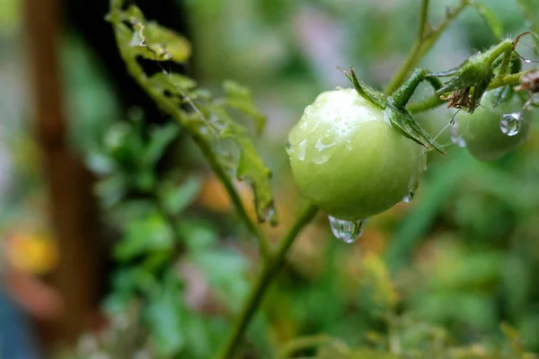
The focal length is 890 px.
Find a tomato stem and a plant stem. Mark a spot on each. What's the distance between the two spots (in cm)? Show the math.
Tomato stem: pixel (439, 101), depth ≈ 19.6 cm
Plant stem: pixel (198, 141), depth ≈ 22.8 cm
Offset in the image plane ≈ 5.6 cm
Depth offset = 22.8 - 19.6 = 3.2 cm
Straight-line distance = √(offset in the image plane² + depth offset²) = √(5.6² + 3.2²) = 6.4 cm
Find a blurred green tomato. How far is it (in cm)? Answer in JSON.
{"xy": [493, 127], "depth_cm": 20.3}
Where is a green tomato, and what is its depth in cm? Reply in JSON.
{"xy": [352, 157], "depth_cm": 18.5}
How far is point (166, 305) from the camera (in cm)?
31.0
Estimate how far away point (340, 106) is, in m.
0.187
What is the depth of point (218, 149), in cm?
23.2
